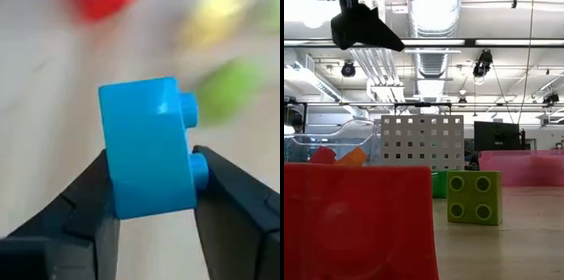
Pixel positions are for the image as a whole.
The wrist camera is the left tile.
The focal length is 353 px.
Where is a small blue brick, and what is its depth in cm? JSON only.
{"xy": [149, 145], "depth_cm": 8.5}
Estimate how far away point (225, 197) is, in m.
0.074
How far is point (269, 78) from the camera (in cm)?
25.4
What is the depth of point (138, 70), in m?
0.235
